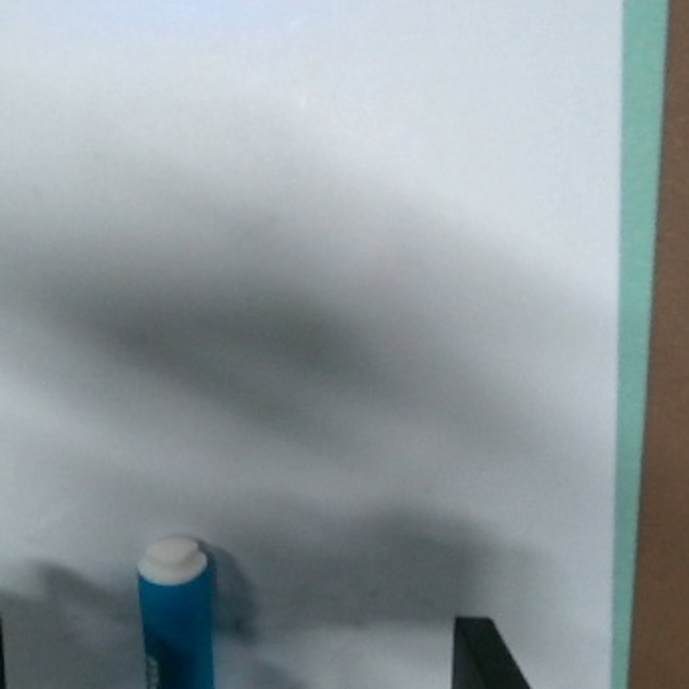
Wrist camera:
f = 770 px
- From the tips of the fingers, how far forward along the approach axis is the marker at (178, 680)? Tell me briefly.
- Measured along the approach axis, the fingertips are short of the marker at (178, 680) by 0.006m.
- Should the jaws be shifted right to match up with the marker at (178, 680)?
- no
